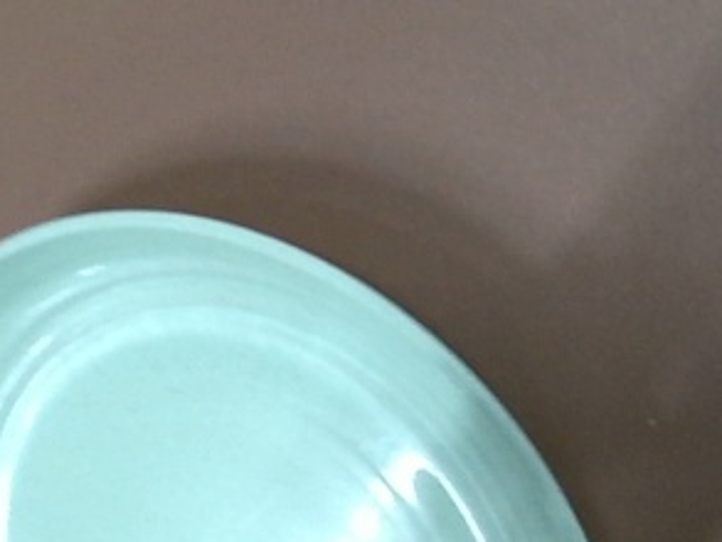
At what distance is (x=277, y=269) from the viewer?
179mm

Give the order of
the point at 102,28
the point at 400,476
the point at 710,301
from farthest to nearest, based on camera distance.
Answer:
the point at 102,28 > the point at 400,476 > the point at 710,301

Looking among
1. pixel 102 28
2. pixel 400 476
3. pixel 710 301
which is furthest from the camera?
pixel 102 28

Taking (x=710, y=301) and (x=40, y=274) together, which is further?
(x=40, y=274)

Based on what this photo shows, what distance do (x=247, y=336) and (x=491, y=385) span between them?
0.170ft

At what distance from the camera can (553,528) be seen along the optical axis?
0.168 meters

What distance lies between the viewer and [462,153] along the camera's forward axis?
186 mm

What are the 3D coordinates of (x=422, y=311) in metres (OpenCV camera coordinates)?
(0.012, 0.009, 0.194)

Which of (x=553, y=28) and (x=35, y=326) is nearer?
(x=553, y=28)

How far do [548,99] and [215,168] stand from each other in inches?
2.90

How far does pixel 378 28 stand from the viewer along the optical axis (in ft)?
0.625

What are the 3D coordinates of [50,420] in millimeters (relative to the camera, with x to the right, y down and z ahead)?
(-75, 36, 228)

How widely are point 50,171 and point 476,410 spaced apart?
12.2cm

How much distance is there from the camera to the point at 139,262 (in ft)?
0.654

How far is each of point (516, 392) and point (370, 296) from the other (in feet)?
0.135

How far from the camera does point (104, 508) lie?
22.8 cm

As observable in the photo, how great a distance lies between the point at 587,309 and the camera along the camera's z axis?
0.590 feet

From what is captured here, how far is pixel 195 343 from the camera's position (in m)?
0.207

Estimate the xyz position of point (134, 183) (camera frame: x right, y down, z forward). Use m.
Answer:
(-0.052, -0.020, 0.219)

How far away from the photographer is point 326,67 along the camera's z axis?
0.643 ft

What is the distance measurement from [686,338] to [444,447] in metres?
0.049

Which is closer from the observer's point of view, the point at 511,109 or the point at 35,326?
the point at 511,109

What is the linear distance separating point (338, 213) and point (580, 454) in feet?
0.225
